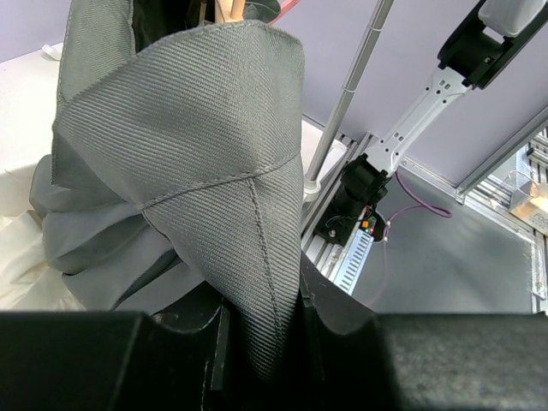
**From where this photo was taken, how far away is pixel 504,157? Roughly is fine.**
79 cm

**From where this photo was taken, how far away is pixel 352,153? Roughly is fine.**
88 cm

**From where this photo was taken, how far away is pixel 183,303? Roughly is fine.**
8 cm

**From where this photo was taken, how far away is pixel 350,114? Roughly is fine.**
93 cm

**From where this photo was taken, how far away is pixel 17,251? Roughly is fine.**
36 cm

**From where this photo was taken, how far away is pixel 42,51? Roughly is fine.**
76 cm

